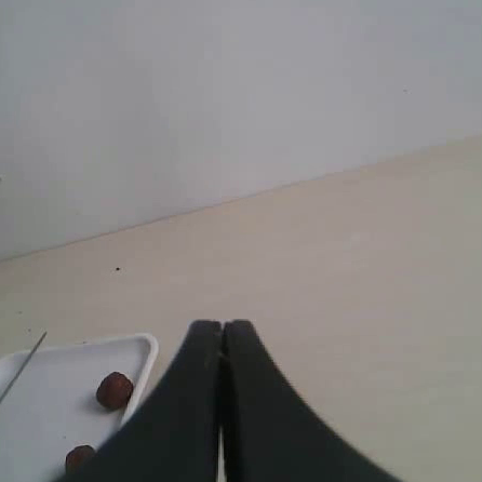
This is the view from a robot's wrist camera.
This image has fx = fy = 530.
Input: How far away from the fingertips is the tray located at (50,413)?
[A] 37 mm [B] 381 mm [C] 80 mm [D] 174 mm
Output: [B] 381 mm
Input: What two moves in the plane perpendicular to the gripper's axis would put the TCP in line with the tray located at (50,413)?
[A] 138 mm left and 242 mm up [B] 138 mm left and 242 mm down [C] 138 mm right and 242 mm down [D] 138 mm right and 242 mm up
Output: [B] 138 mm left and 242 mm down
